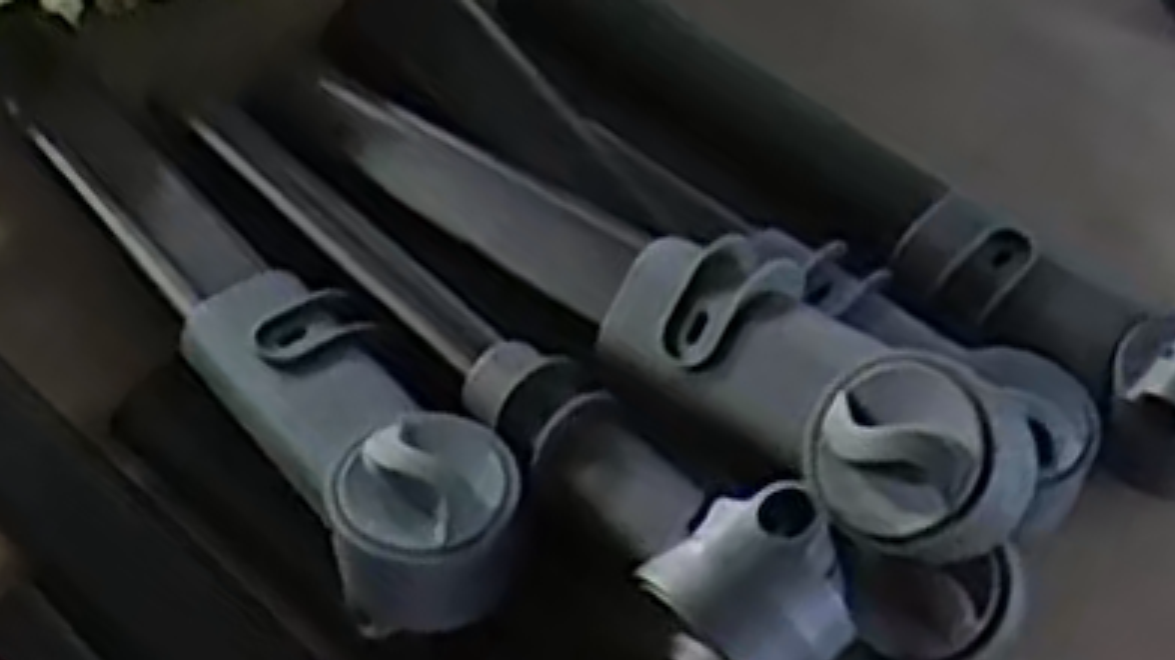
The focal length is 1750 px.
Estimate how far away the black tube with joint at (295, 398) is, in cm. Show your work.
Edge pixels: (93, 98), (454, 631)
Physical size ≈ 25.5 cm
Size in pixels = √((454 − 93)² + (631 − 98)²) = 644 px
Depth = focal length × physical size ÷ size in pixels = 1750 × 25.5 ÷ 644 = 69.3 cm
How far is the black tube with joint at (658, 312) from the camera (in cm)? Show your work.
Edge pixels: (322, 76), (1041, 530)
Physical size ≈ 32.6 cm
Size in pixels = √((1041 − 322)² + (530 − 76)²) = 850 px
Depth = focal length × physical size ÷ size in pixels = 1750 × 32.6 ÷ 850 = 67.1 cm
